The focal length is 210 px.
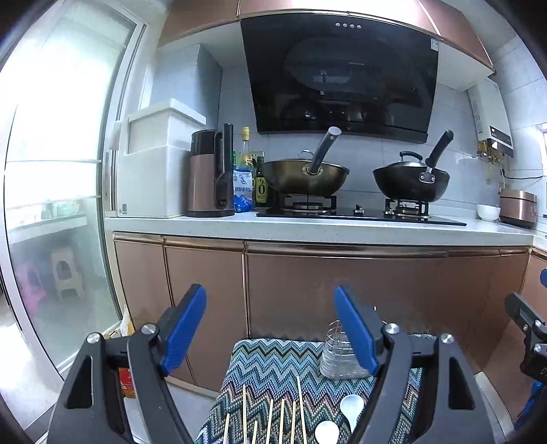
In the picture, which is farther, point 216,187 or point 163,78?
point 163,78

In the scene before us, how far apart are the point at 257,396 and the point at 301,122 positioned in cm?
105.1

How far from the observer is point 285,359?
1.517 ft

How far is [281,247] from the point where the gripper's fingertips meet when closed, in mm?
372

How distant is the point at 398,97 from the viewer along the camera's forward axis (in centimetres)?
58.1

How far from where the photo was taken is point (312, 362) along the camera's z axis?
44.8 cm

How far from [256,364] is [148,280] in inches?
17.34

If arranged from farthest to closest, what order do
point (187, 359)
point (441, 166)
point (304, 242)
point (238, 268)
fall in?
1. point (441, 166)
2. point (187, 359)
3. point (238, 268)
4. point (304, 242)

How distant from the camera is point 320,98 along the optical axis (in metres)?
0.789

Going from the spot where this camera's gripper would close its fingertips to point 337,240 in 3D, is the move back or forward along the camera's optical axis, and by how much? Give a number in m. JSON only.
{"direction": "forward", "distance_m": 0.339}

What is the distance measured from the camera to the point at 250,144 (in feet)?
3.412

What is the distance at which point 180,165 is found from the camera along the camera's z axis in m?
0.582

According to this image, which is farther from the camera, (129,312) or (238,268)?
(129,312)

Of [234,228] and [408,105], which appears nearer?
[234,228]

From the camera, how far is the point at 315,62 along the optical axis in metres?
0.601

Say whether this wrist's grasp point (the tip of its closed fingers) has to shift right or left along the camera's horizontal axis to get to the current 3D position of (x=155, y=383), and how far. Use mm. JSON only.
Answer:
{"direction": "left", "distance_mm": 37}

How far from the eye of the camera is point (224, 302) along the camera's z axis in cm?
56.3

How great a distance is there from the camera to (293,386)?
0.372 meters

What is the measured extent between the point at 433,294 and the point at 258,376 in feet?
1.716

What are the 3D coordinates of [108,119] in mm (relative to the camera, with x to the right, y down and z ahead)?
(-752, -514, 649)

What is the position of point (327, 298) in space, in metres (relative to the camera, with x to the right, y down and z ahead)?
(0.144, 0.176, 0.506)

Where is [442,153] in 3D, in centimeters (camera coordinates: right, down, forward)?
(98.9, -43.7, 84.4)

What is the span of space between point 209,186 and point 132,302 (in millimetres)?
553

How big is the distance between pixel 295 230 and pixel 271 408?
1.321 ft

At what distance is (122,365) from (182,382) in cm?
95.4

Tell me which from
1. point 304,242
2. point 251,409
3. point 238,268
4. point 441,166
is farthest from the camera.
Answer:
point 441,166

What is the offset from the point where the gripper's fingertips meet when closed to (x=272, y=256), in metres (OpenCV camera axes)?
(0.005, 0.030, 0.379)
